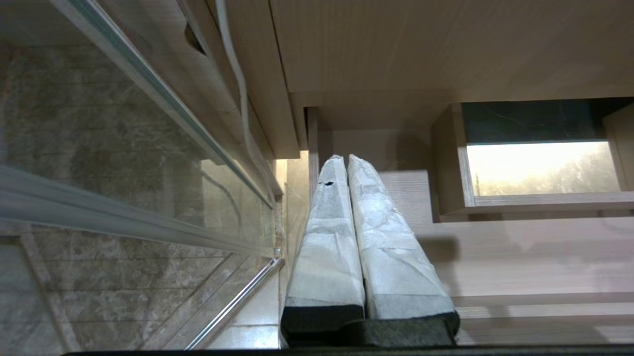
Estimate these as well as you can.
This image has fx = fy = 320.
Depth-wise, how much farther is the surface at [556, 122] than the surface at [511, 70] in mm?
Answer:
256 millimeters
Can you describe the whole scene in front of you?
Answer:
My two gripper fingers, wrapped in worn white material with dark bases, reach into view from the bottom edge. Around them are pale wood-grain furniture panels, including a box-like opening on the right with a bright area inside. On the left there are clear glass-like panels with metal edging, a pale cable and brownish tiled surfaces.
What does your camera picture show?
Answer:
It shows my white-wrapped gripper fingers in front of light wood-grain furniture, with glass-like panels and brownish tiles on the left.
